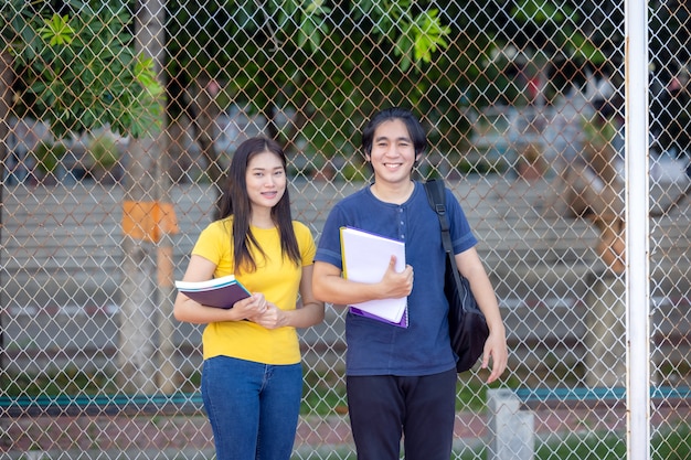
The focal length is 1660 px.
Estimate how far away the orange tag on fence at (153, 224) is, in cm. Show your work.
Edges: (121, 221), (177, 221)
Real size ≈ 29.7 cm
Size in pixels = 177 − 121 = 56 px
Distance from the camera = focal length × real size / size in pixels = 1660 × 29.7 / 56 = 880.4 cm
